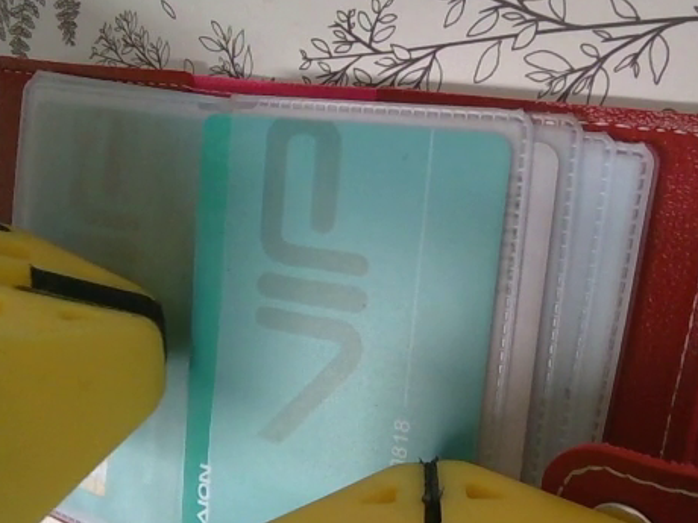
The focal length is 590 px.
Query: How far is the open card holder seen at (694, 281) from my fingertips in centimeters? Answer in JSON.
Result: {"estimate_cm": 5.1}
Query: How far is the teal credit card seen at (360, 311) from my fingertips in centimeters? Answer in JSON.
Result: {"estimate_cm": 3.0}
